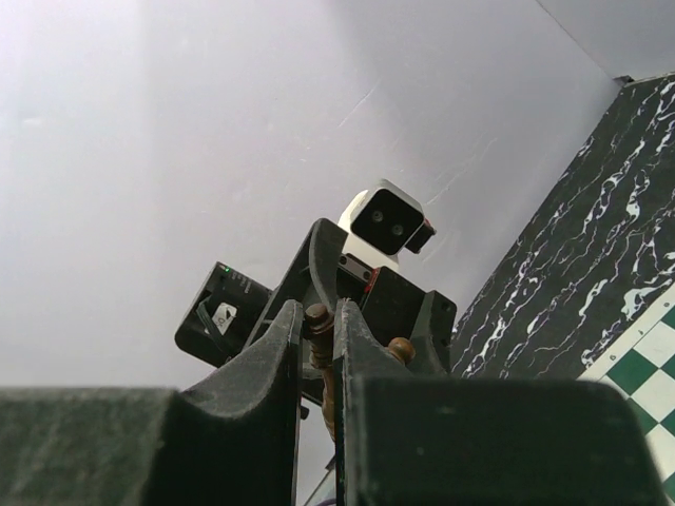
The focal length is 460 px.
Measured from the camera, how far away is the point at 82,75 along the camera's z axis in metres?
0.612

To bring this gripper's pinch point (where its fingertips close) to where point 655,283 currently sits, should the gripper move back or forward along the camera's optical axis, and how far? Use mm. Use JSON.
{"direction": "forward", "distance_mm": 320}

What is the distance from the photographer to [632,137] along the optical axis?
0.637m

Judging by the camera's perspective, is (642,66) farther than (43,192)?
Yes

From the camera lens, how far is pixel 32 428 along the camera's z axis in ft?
0.106

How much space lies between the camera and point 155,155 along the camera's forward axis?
64.7 cm

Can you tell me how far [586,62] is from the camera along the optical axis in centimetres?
76.6

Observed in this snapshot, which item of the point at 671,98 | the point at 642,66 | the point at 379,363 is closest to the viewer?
the point at 379,363

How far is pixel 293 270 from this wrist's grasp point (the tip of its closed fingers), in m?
0.132

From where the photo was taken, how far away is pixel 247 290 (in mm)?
344

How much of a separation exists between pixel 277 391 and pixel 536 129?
80.0 centimetres

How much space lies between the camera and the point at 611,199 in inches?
23.62

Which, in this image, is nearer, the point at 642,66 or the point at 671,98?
the point at 671,98

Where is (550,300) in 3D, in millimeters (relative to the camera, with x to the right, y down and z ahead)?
(275, 62, 585)

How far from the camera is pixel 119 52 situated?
2.025 feet

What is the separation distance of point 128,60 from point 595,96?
0.745 meters

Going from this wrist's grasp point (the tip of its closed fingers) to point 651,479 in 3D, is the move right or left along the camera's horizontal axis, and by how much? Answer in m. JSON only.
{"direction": "right", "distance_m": 0.026}

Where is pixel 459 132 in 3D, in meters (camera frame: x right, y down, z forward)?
(0.197, -0.195, 0.736)

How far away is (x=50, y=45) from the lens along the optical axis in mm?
599

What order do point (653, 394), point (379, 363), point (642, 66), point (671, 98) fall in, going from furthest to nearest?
point (642, 66), point (671, 98), point (653, 394), point (379, 363)

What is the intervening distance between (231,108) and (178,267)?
243 mm

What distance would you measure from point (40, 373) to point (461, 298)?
650mm

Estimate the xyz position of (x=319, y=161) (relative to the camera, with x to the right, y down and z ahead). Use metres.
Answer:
(-0.028, -0.138, 0.696)

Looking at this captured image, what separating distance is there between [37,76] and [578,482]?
745 millimetres

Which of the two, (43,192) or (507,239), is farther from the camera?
(507,239)

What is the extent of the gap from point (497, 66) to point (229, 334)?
0.636 m

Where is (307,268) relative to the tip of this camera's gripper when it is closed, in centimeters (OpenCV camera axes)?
(-1.3, -1.0, 12.7)
